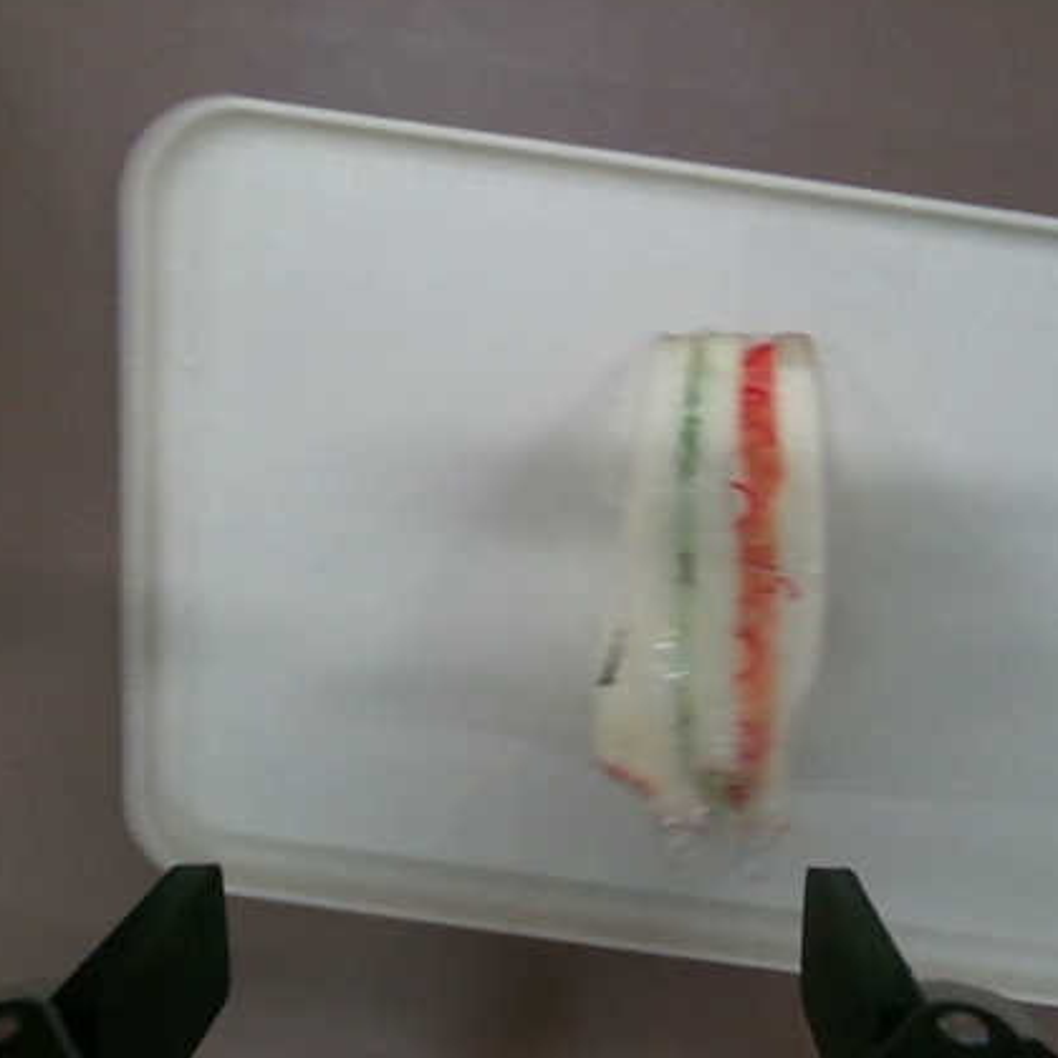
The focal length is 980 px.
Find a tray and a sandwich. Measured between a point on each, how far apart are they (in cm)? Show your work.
Tray: pixel (362, 402), depth ≈ 31.1 cm
Sandwich: pixel (713, 597), depth ≈ 25.4 cm
Difference across the image ≈ 12.0 cm
Depth difference = 31.1 − 25.4 = 5.7 cm
Distance = √(difference across the image² + depth difference²) = √(12.0² + 5.7²) = 13.3 cm
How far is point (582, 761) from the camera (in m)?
0.346
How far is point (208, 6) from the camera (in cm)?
28.0
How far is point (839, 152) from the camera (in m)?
0.284
